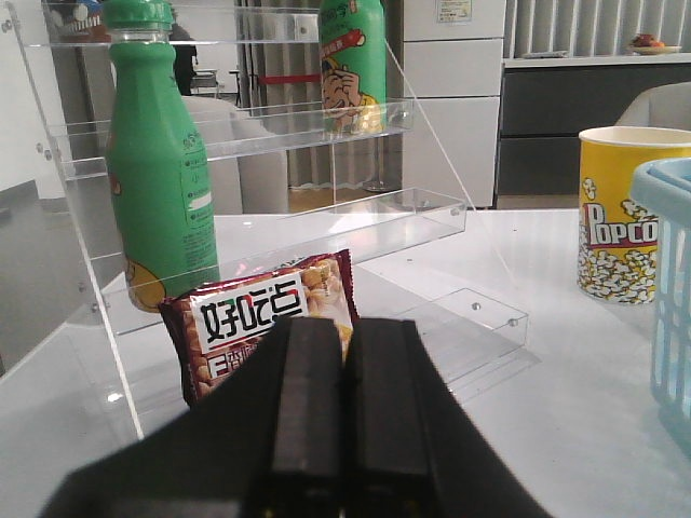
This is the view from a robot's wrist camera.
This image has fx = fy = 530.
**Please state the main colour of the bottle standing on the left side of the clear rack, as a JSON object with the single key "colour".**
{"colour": "green"}

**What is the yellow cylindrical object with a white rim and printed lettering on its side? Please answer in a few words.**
A popcorn bucket

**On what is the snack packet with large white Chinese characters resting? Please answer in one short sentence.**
The snack packet is resting on a lower tier of the clear, stepped display rack.

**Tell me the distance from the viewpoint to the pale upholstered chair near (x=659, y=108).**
Relative to the camera, the pale upholstered chair near (x=659, y=108) sits at a depth of 62.6 inches.

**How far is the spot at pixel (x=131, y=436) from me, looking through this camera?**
From the viewpoint of this photo, the spot at pixel (x=131, y=436) is 16.1 inches away.

